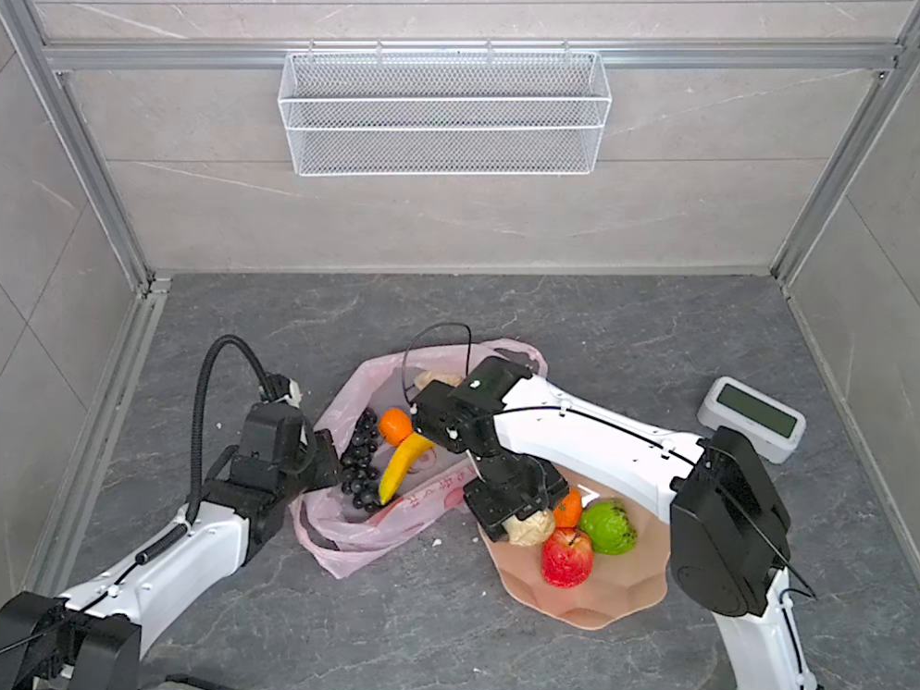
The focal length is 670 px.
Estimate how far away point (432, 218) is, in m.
1.184
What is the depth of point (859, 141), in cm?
103.4
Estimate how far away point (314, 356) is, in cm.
111.2
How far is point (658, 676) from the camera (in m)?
0.808
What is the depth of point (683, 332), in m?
1.149
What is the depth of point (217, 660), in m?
0.819
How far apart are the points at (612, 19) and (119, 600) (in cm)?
88.5
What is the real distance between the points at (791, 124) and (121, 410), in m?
1.137
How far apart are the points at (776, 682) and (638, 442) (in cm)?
26.1
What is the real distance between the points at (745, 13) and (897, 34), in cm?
22.1
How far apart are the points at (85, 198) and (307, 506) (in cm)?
64.7
